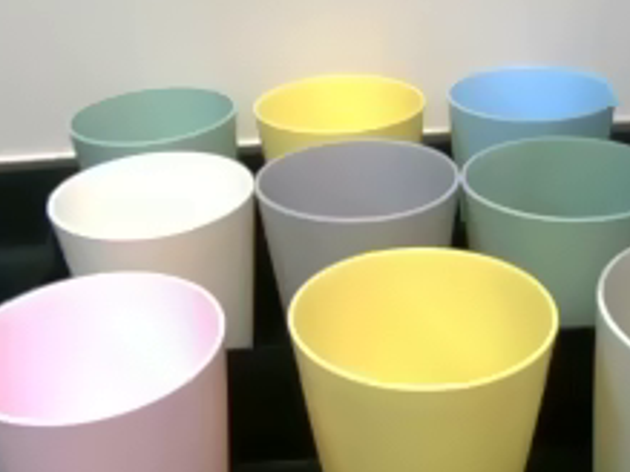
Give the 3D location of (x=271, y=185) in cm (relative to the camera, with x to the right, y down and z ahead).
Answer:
(-1.6, -1.9, 37.0)

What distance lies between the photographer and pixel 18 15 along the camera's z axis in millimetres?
487

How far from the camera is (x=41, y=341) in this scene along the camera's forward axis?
0.284 m

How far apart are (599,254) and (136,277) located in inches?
6.15

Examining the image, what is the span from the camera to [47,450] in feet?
0.781

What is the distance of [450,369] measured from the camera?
11.72 inches

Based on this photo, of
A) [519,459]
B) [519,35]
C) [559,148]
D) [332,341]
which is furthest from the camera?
[519,35]

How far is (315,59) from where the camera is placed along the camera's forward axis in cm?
48.8

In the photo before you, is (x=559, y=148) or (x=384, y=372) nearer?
(x=384, y=372)

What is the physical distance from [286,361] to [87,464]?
0.101 m

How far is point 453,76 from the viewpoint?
0.488 m

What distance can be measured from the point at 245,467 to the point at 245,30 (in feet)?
0.776

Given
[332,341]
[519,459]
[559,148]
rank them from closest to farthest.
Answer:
[519,459]
[332,341]
[559,148]

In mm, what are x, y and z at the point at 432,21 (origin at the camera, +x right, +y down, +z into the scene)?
(60, -105, 479)

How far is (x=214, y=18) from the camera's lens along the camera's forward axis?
0.483 metres

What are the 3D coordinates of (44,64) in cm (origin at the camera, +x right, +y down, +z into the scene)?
(-13.8, -8.6, 49.7)

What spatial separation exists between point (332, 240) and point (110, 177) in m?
0.116

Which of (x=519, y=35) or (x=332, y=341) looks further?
(x=519, y=35)

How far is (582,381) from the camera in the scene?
32.5 cm

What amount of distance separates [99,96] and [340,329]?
268 mm

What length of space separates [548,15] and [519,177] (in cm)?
14.0

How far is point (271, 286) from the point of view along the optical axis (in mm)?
388

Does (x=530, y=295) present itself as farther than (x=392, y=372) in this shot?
No
